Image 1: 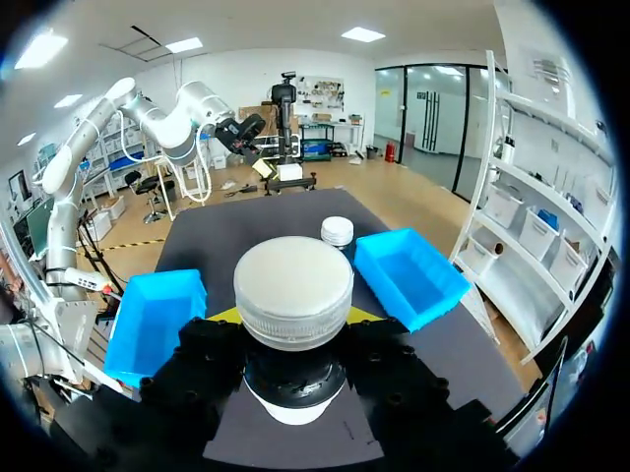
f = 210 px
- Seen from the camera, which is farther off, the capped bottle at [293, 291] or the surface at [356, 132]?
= surface at [356, 132]
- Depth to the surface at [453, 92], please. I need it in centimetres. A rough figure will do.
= 223
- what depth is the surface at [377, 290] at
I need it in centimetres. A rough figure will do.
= 38
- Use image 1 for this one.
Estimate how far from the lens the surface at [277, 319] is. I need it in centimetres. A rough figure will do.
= 6
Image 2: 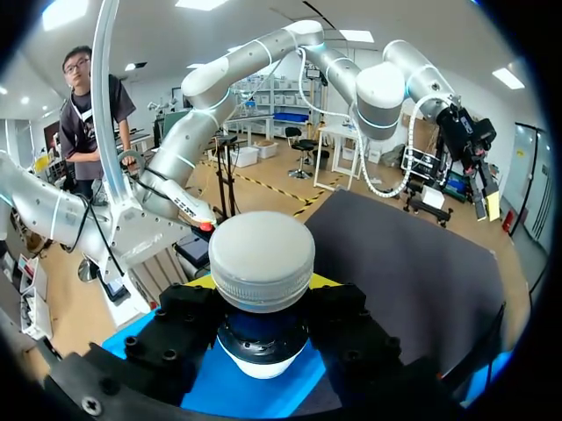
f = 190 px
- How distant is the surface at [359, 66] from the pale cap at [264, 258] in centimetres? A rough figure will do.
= 469
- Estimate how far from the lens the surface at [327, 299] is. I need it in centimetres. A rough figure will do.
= 7
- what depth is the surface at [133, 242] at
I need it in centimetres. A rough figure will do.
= 33
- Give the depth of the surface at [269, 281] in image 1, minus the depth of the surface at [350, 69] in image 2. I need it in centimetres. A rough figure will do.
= -27
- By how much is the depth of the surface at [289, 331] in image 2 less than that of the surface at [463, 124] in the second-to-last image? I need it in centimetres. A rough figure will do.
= 221
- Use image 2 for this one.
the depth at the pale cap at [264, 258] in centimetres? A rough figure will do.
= 7
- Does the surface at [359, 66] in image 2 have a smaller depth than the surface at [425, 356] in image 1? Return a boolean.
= false
